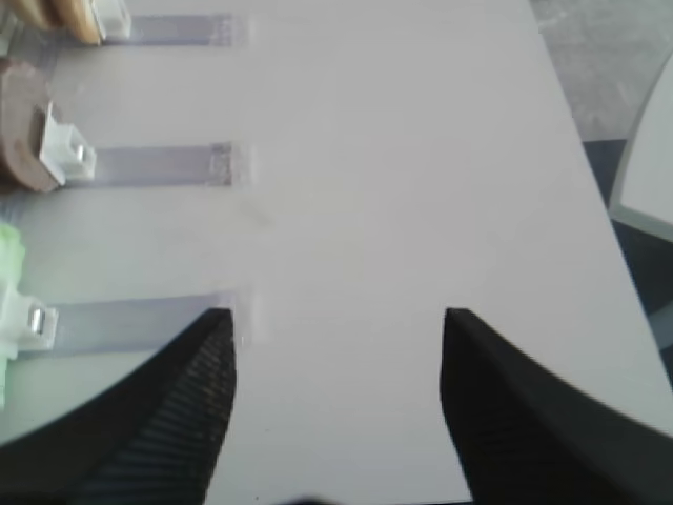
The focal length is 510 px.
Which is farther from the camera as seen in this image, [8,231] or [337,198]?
[337,198]

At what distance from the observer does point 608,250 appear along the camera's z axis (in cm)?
38.8

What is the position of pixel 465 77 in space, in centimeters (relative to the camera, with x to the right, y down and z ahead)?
(11.2, -14.2, 46.0)

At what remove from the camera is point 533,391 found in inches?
3.21

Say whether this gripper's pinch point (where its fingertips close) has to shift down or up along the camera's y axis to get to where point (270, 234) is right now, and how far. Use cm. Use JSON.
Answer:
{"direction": "up", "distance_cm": 2.7}

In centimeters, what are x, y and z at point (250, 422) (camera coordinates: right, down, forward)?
(-5.5, 11.4, 31.7)

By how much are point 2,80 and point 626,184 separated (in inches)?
20.26

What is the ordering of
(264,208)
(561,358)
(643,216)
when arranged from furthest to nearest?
(643,216) > (264,208) > (561,358)

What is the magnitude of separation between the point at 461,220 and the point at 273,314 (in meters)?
0.158

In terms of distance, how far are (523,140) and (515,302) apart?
14.6 cm

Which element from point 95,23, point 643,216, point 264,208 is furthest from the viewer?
point 643,216

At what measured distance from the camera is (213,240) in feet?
1.221

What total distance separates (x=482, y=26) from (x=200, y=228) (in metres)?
0.328

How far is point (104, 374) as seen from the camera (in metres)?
0.325

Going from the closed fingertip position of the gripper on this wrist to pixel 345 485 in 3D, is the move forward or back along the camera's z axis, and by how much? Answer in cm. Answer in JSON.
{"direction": "forward", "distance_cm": 18.1}

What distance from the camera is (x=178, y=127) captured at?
41.6cm

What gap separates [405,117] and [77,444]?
40.1 centimetres

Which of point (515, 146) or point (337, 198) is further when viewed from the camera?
point (515, 146)

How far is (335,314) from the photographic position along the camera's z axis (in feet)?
1.155

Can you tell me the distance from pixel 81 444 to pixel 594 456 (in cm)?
6.3

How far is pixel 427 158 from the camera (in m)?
0.417

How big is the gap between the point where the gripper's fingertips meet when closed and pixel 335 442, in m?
0.216

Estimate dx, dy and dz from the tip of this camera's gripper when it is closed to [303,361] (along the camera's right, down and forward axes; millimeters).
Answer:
(-23, 57, 213)

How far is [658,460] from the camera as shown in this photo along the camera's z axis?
0.061 m

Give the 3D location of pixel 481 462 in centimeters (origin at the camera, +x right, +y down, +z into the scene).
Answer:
(2.6, 4.2, 9.5)

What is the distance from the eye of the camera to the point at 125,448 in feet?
0.211
